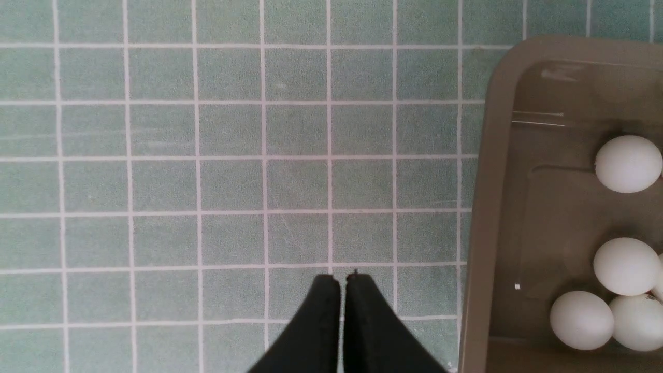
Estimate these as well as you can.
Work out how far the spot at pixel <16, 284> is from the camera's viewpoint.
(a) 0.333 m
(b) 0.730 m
(a)
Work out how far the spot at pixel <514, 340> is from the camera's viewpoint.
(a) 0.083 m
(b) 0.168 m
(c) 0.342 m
(c)
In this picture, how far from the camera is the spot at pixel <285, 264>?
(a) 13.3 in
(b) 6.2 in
(a)
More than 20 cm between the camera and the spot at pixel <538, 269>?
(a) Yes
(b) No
(a)
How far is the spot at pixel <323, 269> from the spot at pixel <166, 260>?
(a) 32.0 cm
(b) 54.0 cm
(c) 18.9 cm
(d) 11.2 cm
(d)
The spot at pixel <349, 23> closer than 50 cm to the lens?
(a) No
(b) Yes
(b)
